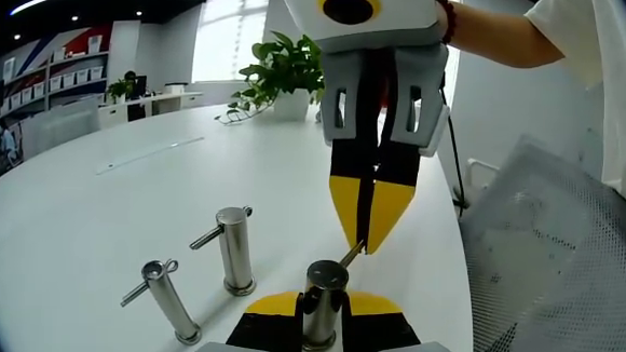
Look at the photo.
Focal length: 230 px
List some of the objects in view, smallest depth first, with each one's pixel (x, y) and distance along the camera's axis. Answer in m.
green potted plant: [287, 76]; 0.730 m
white storage box: [171, 88]; 2.732 m

